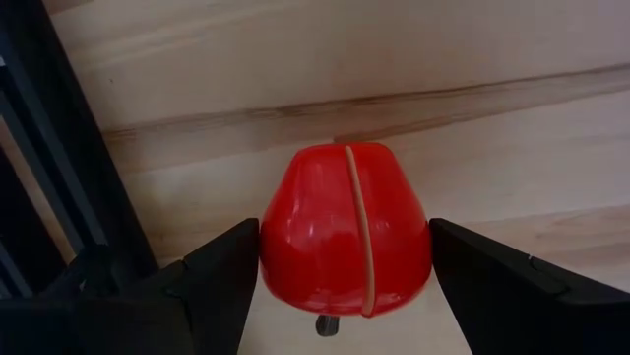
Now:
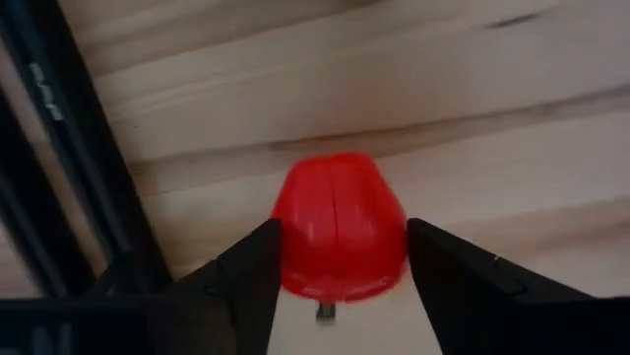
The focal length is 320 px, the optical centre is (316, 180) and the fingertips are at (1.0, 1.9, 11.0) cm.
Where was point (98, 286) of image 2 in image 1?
[62, 283]
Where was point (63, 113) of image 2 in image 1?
[6, 59]
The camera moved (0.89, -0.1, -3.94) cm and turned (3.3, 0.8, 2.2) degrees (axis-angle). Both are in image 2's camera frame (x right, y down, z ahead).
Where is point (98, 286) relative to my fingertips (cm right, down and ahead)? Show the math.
Match in image 1: (62, 283)
Lens distortion: small
Without the rotation = (62, 283) rotated by (-3.3, -0.8, -2.2) degrees = (54, 315)
Parallax in x = 54 - 98 = -44 px
Pixels from centre = 54 - 316 = -262 px
Depth = (focal length · move right - pixels from centre · move ahead) / parallax = (320 · 0.89 - (-262) · (-3.94)) / (-44) = (284.8 - 1032.28) / (-44) = -747.48 / (-44) = 17.0 cm
Right of the camera ≈ -11.8 cm
Down from the camera ≈ 5.7 cm
Offset = (right, down, depth) - fingertips = (-11.8, 5.7, 17.0) - (1.0, 1.9, 11.0) = (-12.8, 3.8, 6.0) cm
Between the fingers? no
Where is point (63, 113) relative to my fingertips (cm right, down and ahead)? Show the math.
Match in image 1: (6, 59)
Lens distortion: small
Without the rotation = (6, 59) rotated by (-3.3, -0.8, -2.2) degrees = (-1, 90)
Parallax in x = -1 - 63 = -64 px
Pixels from centre = -1 - 316 = -317 px
Depth = (focal length · move right - pixels from centre · move ahead) / parallax = (320 · 0.89 - (-317) · (-3.94)) / (-64) = (284.8 - 1248.98) / (-64) = -964.18 / (-64) = 15.1 cm
Right of the camera ≈ -12.1 cm
Down from the camera ≈ -3.2 cm
Offset = (right, down, depth) - fingertips = (-12.1, -3.2, 15.1) - (1.0, 1.9, 11.0) = (-13.1, -5.1, 4.1) cm
Between the fingers? no
